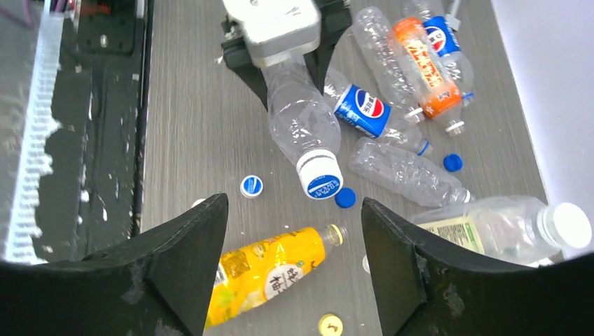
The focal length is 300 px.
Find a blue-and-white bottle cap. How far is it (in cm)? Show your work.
Position in the image: (252, 185)
Opposite edges: (240, 186), (263, 186)
Size in pixels = 263 − 240 = 23 px
Physical size ≈ 3.1 cm
Distance from the camera = focal length × physical size / size in pixels = 300 × 3.1 / 23 = 40.4 cm
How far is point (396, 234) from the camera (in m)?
0.095
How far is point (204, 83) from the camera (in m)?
0.456
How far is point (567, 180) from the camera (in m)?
0.563
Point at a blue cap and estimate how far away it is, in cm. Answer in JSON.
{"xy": [345, 199], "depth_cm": 45.2}
